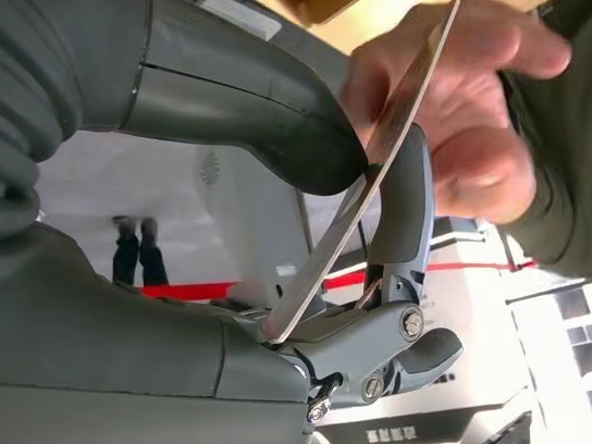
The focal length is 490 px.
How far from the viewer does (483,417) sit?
5.89 meters

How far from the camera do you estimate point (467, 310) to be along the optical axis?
6.17 meters

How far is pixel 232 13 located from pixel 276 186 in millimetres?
618

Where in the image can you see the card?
(368,177)

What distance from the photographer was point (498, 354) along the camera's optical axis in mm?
5929

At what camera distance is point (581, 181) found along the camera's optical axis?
2.157 ft

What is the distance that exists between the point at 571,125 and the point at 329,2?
0.51 metres

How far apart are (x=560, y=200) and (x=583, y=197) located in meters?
0.03

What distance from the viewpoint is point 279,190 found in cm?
159.9

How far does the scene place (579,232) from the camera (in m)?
0.67

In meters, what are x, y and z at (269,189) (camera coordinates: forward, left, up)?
(1.565, 0.079, 0.102)

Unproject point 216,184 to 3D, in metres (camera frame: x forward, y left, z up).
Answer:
(1.575, 0.245, 0.119)

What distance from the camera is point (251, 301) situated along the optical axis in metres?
1.46

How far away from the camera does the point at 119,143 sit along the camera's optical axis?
2.54m
